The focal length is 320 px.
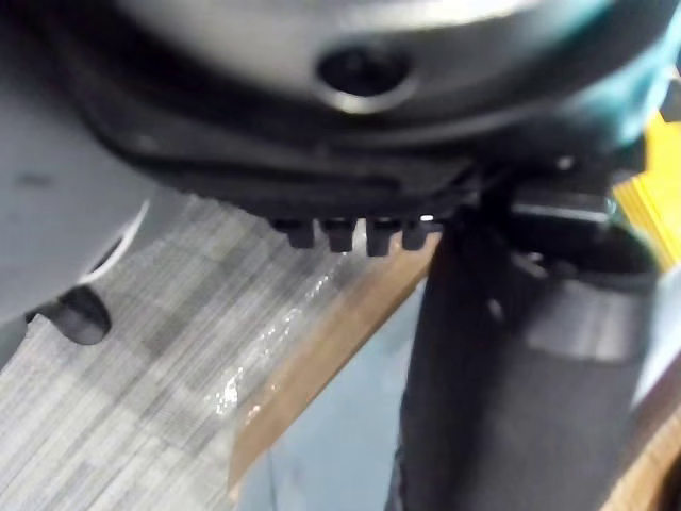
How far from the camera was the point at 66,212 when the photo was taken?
3.60 inches

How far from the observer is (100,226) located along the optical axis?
0.108 m

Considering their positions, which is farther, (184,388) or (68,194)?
(184,388)

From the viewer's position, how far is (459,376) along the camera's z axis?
5.7 cm

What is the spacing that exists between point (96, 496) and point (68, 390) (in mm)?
259

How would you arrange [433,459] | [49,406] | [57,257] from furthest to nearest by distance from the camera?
[49,406] → [57,257] → [433,459]

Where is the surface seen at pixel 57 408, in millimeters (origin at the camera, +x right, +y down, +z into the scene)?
(-558, 255, 592)

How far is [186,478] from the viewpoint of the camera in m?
0.714

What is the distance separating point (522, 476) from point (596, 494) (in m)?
0.013

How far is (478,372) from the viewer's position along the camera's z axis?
5.3 centimetres

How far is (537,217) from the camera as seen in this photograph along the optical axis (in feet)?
0.160

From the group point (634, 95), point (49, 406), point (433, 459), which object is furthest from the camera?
point (49, 406)

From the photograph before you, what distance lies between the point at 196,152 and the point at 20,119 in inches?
1.92

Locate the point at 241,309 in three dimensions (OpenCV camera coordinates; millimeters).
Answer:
(-232, 75, 648)

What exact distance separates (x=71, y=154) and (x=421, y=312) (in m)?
0.093

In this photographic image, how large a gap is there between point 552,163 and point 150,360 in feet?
2.419

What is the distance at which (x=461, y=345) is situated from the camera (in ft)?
0.182

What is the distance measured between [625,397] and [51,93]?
116 mm

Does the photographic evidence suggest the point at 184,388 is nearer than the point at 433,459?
No

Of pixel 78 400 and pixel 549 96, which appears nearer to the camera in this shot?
pixel 549 96

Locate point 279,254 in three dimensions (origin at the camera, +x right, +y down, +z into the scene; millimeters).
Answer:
(-152, -35, 641)

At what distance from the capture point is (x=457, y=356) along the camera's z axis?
57 millimetres

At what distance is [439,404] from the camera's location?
0.061 metres
